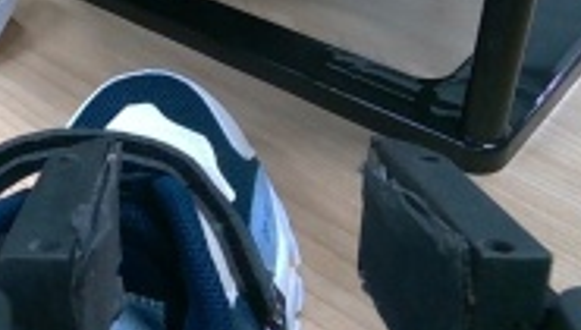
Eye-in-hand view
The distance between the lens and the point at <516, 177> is 27.9 cm.
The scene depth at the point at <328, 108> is 30.9 cm.
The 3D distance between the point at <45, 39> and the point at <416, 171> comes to 30.9 cm.
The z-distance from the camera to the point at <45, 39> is 35.8 cm.
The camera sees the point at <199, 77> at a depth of 32.9 cm.
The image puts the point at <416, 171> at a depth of 9.8 cm.
